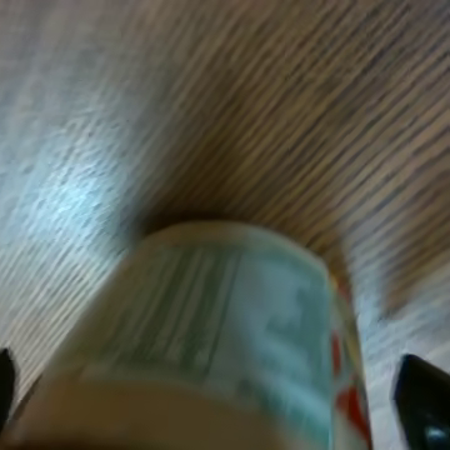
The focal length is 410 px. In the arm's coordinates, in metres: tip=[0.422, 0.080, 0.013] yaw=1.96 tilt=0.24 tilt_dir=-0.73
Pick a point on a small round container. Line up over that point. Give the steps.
Small round container: at (221, 326)
Spot straight below the gripper: (224, 303)
Gap right in the picture ≈ 0.005 m
Gap up in the picture ≈ 0.026 m, after correcting for the viewing angle (in raw pixels, the point is below the landing spot)
Picture right, in the arm's axes = (cos(yaw), sin(yaw)) = (cos(1.96), sin(1.96)) = (-0.379, 0.925)
Picture up, in the arm's axes = (-sin(yaw), cos(yaw)) = (-0.925, -0.379)
Move = gap right * picture right + gap up * picture up = 0.005 * (-0.379, 0.925) + 0.026 * (-0.925, -0.379) = (-0.026, -0.005) m
Target = tip + move = (0.422, 0.080) + (-0.026, -0.005) = (0.396, 0.075) m
Length of the move = sqrt((-0.026)^2 + (-0.005)^2) = 0.026 m
Lined up before moving (within 0.02 m)? 0.026 >= 0.02, so no
